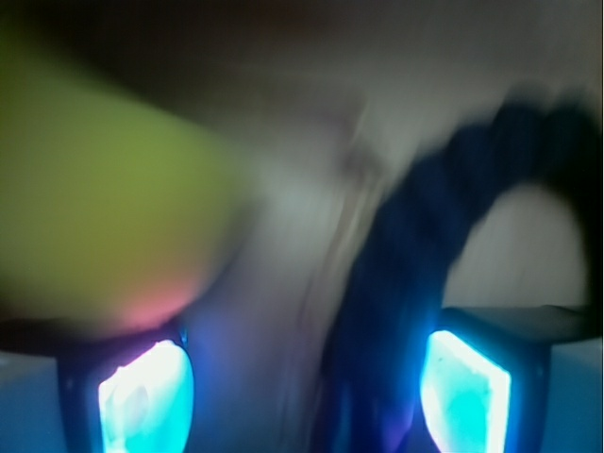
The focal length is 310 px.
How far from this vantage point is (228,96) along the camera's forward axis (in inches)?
2.61

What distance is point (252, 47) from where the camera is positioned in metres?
0.068

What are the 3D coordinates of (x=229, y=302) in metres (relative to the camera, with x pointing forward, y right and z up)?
(0.064, -0.012, -0.015)

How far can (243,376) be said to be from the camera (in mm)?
63

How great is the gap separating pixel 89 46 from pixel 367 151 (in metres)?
0.069

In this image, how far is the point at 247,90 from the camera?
6.6 centimetres

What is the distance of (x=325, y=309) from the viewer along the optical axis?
0.210 feet

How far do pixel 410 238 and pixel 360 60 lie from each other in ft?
0.132

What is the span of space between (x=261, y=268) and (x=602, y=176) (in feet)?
0.266

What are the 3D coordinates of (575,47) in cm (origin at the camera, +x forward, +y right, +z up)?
(6.3, 6.8, 4.3)

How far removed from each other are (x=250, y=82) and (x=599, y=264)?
88 millimetres

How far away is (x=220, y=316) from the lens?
0.210 feet

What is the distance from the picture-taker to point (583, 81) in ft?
0.215

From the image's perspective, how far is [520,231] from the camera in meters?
0.065

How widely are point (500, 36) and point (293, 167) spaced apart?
5.6cm

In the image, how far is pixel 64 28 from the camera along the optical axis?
6.7cm

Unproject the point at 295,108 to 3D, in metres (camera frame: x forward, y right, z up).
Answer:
(0.066, 0.002, 0.026)
